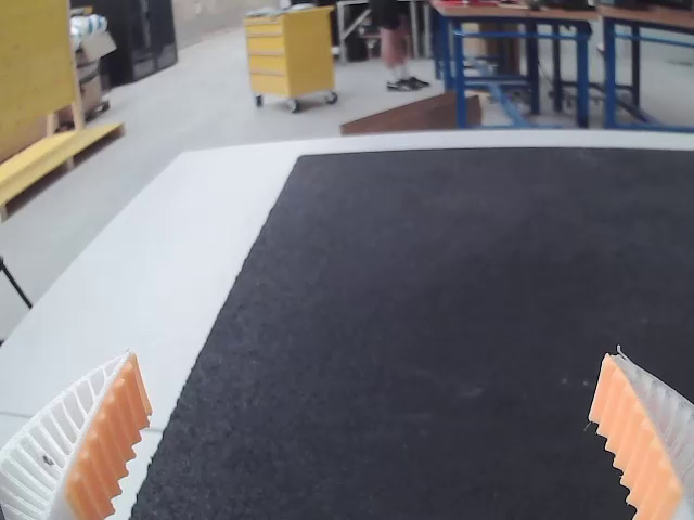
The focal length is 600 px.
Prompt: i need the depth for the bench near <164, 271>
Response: Close to 0.636 metres.

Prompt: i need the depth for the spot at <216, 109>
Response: Close to 4.890 metres.

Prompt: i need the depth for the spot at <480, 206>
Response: Close to 0.719 metres.

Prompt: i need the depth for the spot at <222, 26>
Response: Close to 7.365 metres.

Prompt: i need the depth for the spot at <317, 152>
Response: Close to 0.981 metres.

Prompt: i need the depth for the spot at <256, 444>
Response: Close to 0.381 metres.

